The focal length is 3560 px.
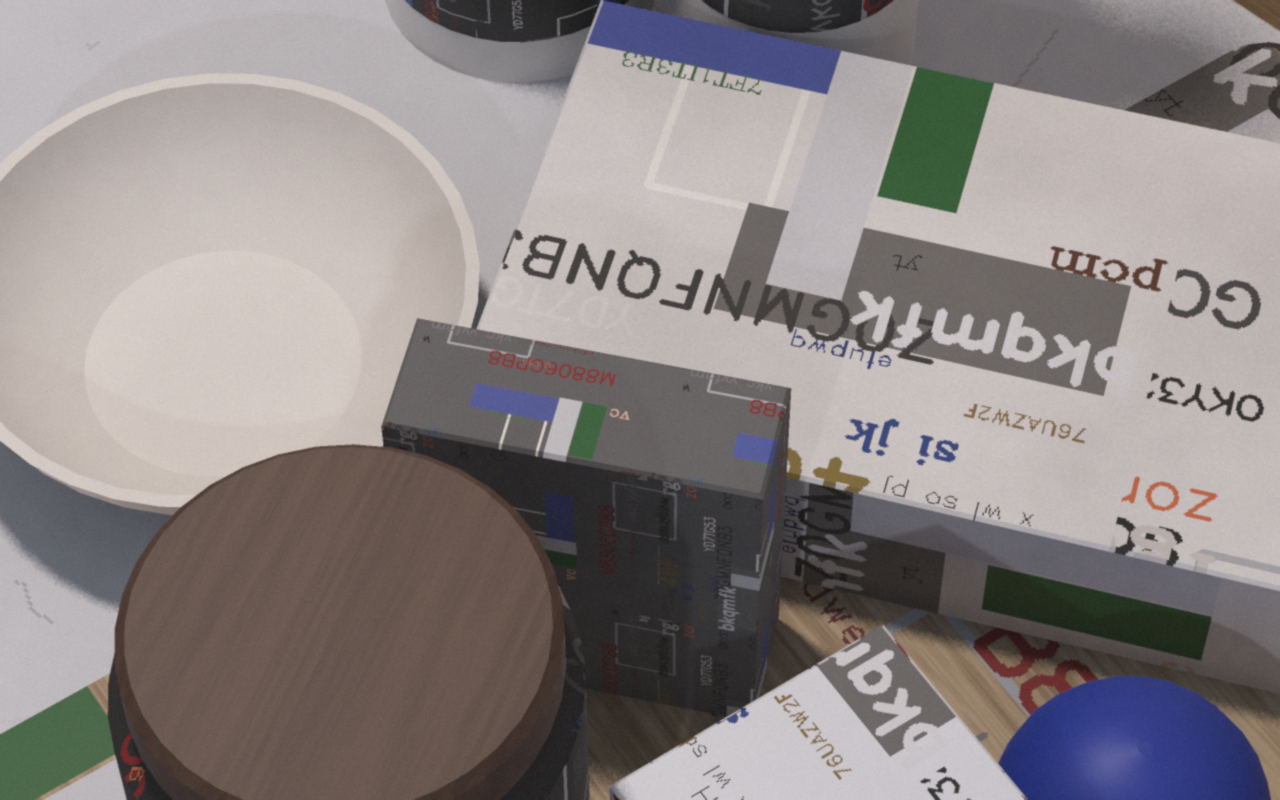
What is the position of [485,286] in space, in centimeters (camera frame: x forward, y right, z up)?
(82.7, -3.6, 2.6)

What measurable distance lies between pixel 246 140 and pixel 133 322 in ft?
0.163

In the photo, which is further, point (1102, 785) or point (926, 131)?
point (926, 131)

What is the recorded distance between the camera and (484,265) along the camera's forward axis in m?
0.831

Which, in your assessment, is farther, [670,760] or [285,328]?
[285,328]

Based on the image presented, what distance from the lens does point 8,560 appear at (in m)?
0.785

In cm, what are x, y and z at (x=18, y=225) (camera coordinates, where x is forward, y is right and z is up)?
(80.8, -14.1, 4.0)

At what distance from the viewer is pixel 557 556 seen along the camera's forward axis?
0.723 metres

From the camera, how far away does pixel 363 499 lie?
627mm

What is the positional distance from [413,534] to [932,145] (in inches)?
8.63

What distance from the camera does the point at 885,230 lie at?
78.4 centimetres

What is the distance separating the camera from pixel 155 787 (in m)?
0.614

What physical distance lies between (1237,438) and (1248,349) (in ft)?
0.077

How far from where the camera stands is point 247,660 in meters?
0.609

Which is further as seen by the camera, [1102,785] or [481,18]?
[481,18]

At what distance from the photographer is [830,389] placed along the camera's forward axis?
0.760 meters

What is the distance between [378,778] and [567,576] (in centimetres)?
13.9

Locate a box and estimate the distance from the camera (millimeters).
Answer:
[622, 497], 699 millimeters
